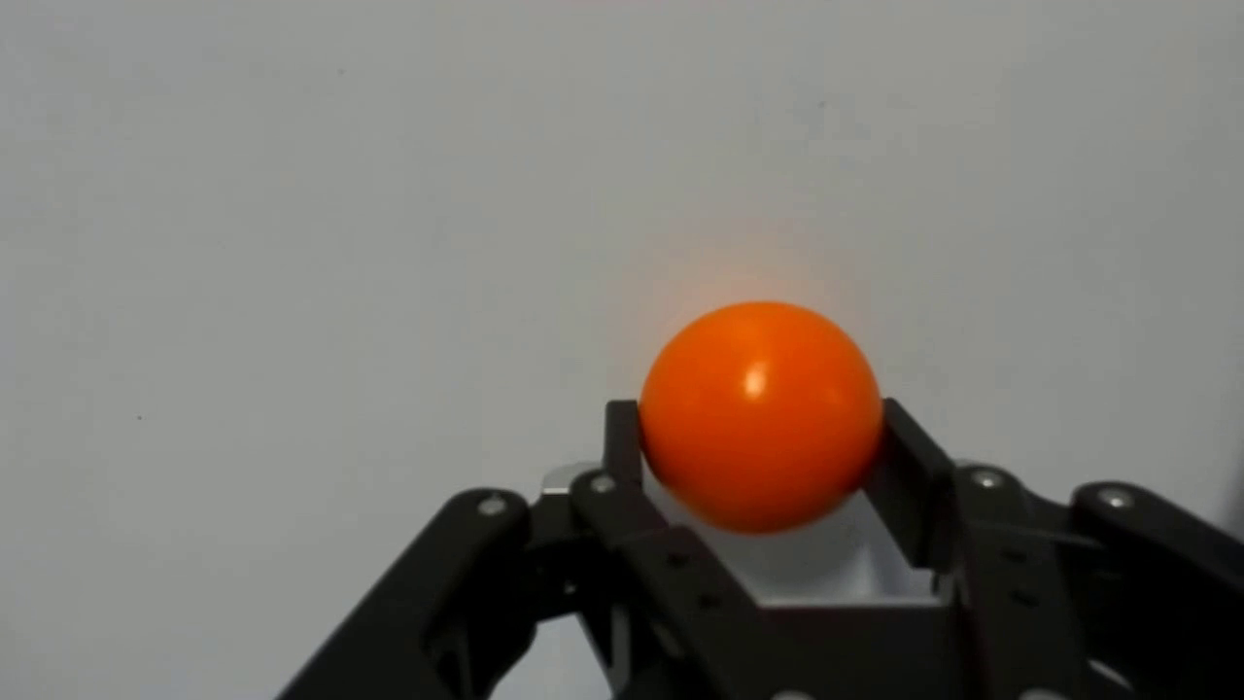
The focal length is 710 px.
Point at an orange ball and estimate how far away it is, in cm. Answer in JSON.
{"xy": [762, 397], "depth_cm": 13.3}
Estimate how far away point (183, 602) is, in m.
0.24
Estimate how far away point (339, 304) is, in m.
0.18
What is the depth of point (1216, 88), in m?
0.14
